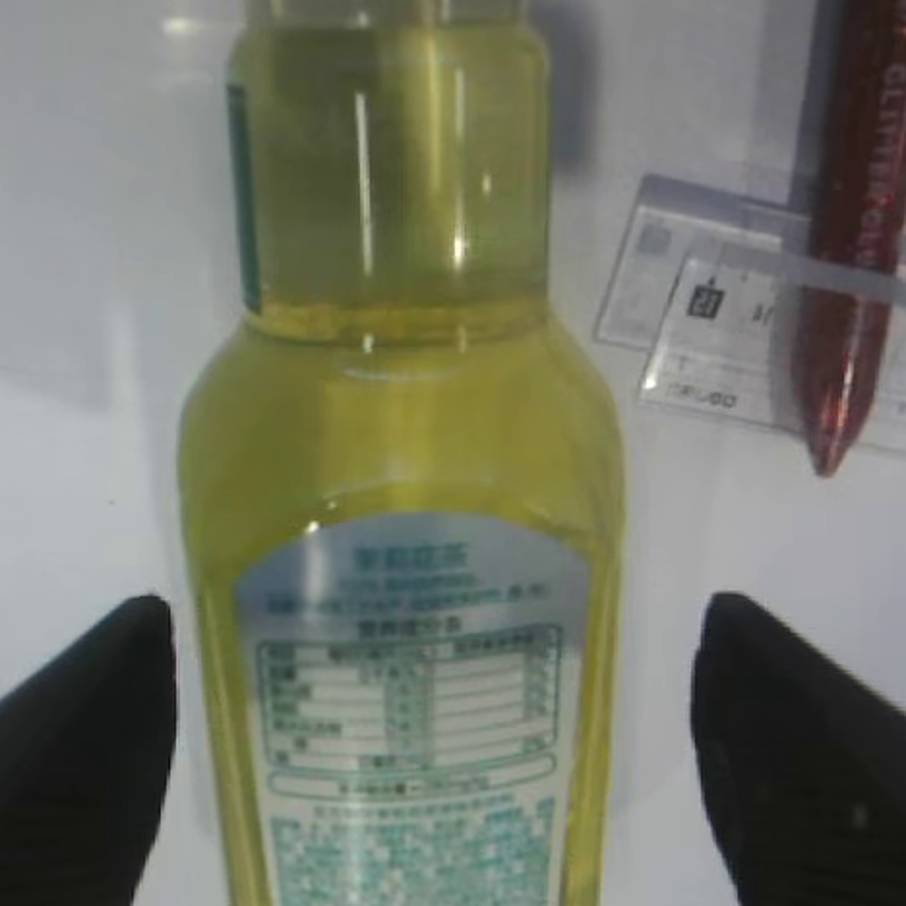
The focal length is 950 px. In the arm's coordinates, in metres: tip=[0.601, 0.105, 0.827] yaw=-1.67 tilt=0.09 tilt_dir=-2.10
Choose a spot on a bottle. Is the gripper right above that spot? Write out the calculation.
Bottle: at (399, 459)
Spot straight below the gripper: (437, 661)
Offset right in the image ≈ -0.005 m
Offset up in the image ≈ 0.028 m
Image right, in the arm's axes = (cos(yaw), sin(yaw)) = (cos(-1.67), sin(-1.67)) = (-0.099, -0.995)
Image up, in the arm's axes = (-sin(yaw), cos(yaw)) = (0.995, -0.099)
Move = offset right × image right + offset up × image up = -0.005 × (-0.099, -0.995) + 0.028 × (0.995, -0.099) = (0.028, 0.002) m
Goal = tip + move = (0.601, 0.105) + (0.028, 0.002) = (0.629, 0.107) m
Distance to move = √(0.028² + 0.002²) = 0.028 m
Lined up (within 0.02 m)? 0.028 ≥ 0.02, so no
